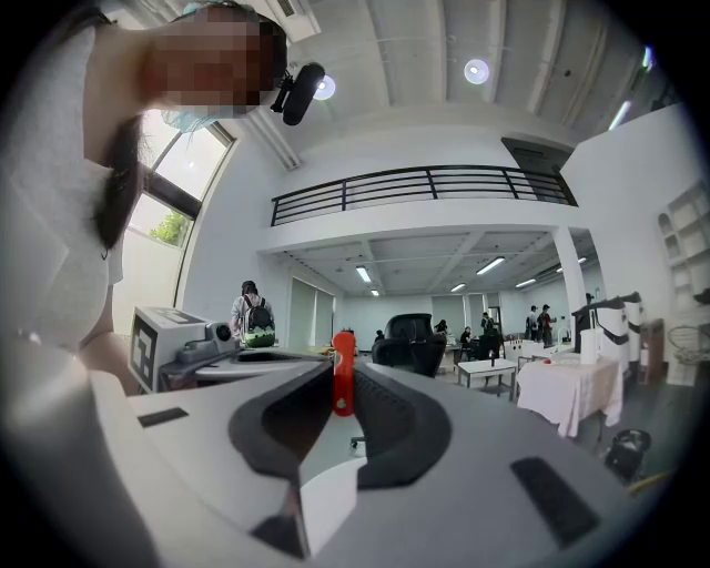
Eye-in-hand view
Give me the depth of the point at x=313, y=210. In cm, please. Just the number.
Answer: 274.2
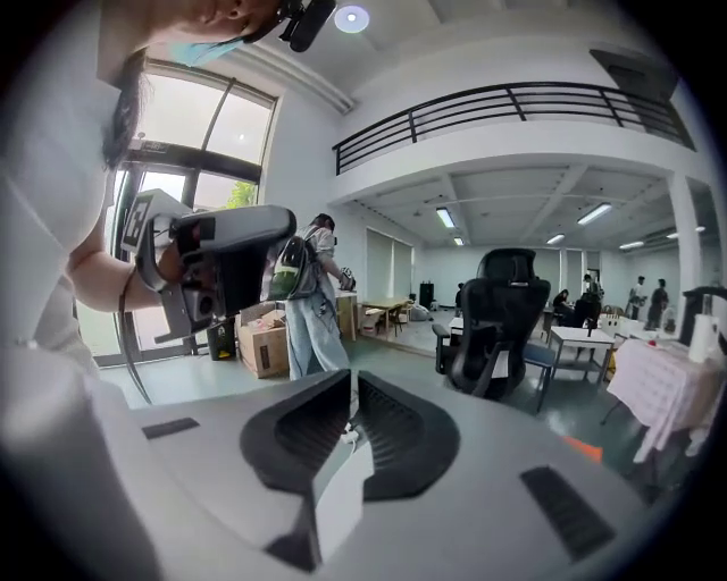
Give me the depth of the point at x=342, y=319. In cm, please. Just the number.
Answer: 287.8
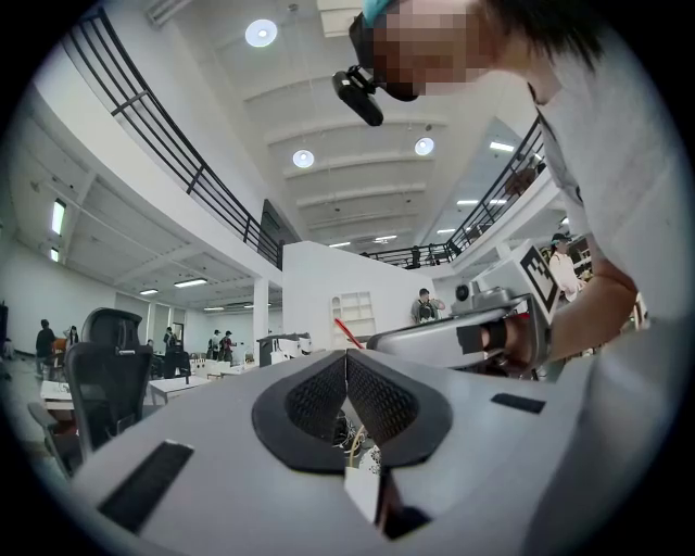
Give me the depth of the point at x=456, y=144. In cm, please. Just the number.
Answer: 335.4
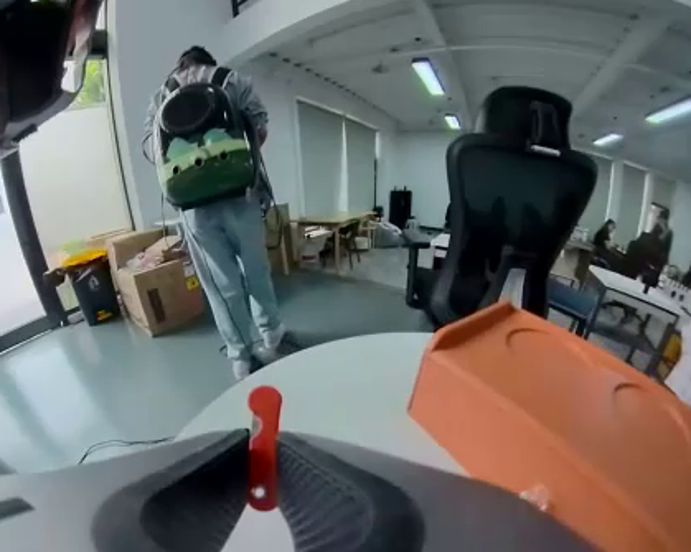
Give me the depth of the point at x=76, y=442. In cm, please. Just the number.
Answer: 50.3
